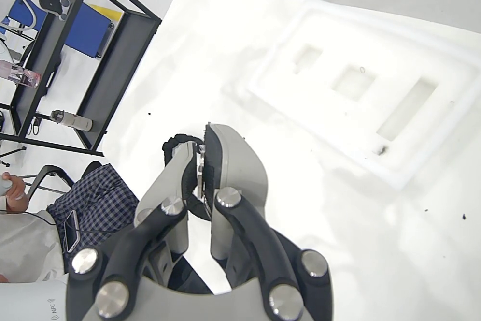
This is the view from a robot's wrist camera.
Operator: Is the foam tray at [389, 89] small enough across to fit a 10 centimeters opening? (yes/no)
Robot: No.
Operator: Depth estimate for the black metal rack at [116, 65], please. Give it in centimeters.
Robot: About 125.8 centimeters.
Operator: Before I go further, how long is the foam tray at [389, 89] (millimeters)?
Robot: About 307 millimeters.
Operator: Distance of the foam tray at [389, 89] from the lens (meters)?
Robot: About 0.331 meters.
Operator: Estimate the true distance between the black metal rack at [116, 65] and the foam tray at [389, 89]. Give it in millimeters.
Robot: About 1258 millimeters.
